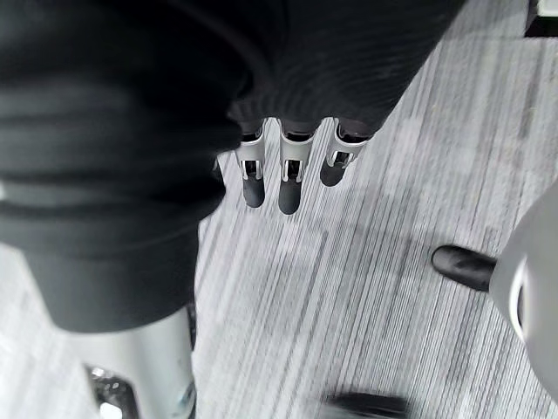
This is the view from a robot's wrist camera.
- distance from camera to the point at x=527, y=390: 42.5 centimetres
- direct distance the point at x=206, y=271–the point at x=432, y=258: 48.5 centimetres
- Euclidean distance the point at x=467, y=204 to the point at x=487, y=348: 25.5 centimetres
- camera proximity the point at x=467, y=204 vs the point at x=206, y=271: the point at x=467, y=204
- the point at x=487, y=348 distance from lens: 45.2 centimetres
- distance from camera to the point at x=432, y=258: 49.2 centimetres
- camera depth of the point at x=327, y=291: 54.1 centimetres
